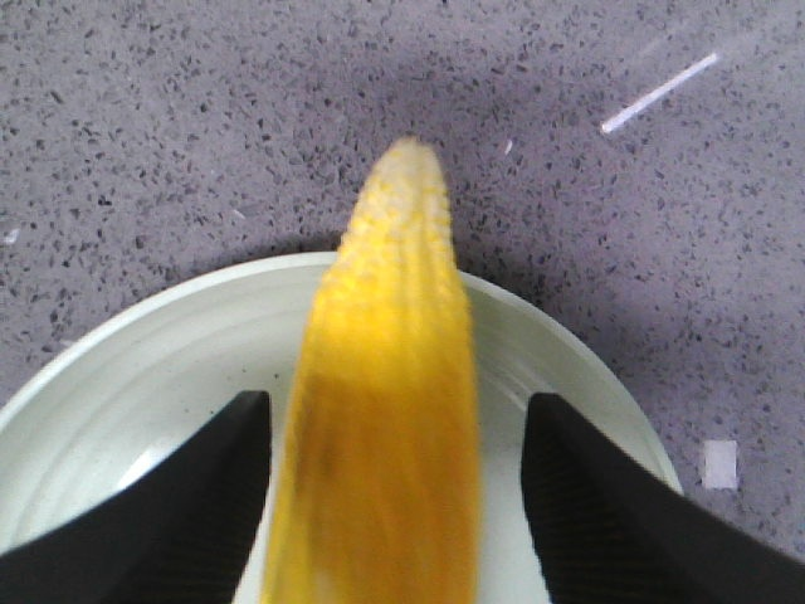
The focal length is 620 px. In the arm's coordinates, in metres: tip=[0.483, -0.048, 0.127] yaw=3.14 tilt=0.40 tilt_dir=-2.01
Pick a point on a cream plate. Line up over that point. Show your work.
Cream plate: at (130, 390)
Going straight down, the gripper lands at: (404, 437)
Offset right in the image ≈ -0.062 m
Offset up in the image ≈ 0.000 m
Image right, in the arm's axes = (cos(yaw), sin(yaw)) = (cos(3.14), sin(3.14)) = (-1.000, 0.002)
Image up, in the arm's axes = (-sin(yaw), cos(yaw)) = (-0.002, -1.000)
Move = offset right × image right + offset up × image up = -0.062 × (-1.000, 0.002) + 0.000 × (-0.002, -1.000) = (0.062, 0.000) m
New position = tip + move = (0.483, -0.048) + (0.062, 0.000) = (0.545, -0.048) m
Distance to move = √(0.062² + 0.000²) = 0.062 m
Lined up before the move (within 0.02 m)? 0.062 ≥ 0.02, so no
